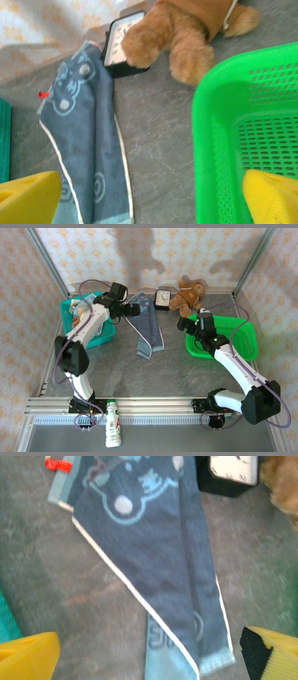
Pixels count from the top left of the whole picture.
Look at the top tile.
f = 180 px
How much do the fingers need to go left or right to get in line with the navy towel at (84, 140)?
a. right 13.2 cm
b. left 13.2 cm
b.

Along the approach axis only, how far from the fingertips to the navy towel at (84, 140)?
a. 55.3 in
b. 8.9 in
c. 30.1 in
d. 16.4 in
b.

